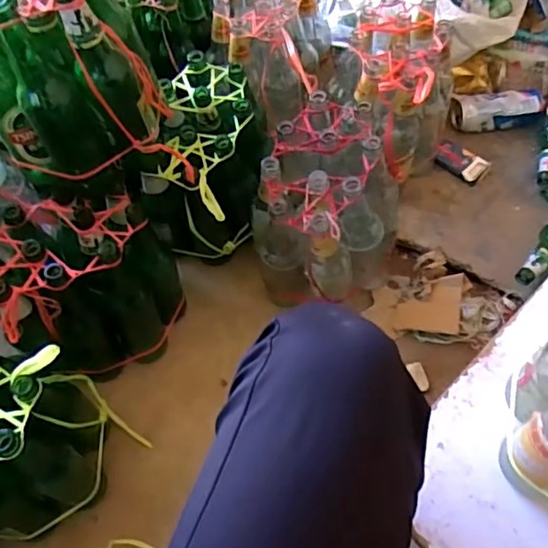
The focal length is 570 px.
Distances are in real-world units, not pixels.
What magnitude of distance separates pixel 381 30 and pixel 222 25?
0.855ft

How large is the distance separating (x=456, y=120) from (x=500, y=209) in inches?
7.60

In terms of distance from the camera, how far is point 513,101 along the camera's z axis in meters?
1.068

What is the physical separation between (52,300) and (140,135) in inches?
9.41

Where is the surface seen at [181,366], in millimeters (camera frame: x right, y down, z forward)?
(-146, 146, 902)

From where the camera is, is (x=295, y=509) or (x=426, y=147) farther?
(x=426, y=147)

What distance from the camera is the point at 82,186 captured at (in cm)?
71.5

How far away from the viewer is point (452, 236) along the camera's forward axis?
98.8 cm

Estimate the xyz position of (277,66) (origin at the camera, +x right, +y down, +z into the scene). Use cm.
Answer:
(0.5, -34.9, 95.8)

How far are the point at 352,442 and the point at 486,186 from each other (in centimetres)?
79.4

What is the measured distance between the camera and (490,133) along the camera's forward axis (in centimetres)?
110.7

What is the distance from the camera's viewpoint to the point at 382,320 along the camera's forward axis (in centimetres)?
94.0

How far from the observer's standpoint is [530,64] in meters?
1.150

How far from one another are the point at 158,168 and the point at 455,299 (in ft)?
1.668

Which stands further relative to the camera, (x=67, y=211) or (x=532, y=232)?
(x=532, y=232)

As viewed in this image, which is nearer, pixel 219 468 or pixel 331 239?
pixel 219 468

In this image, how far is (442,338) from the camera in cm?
91.4

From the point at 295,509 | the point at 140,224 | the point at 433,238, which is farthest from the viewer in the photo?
the point at 433,238

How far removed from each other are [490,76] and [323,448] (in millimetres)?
1008

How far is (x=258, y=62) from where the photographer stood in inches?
38.63

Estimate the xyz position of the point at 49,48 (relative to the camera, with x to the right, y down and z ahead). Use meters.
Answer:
(-0.251, -0.253, 0.638)

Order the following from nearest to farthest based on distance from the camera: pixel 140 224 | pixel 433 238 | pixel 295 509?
pixel 295 509
pixel 140 224
pixel 433 238

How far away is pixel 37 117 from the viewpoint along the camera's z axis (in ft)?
2.092
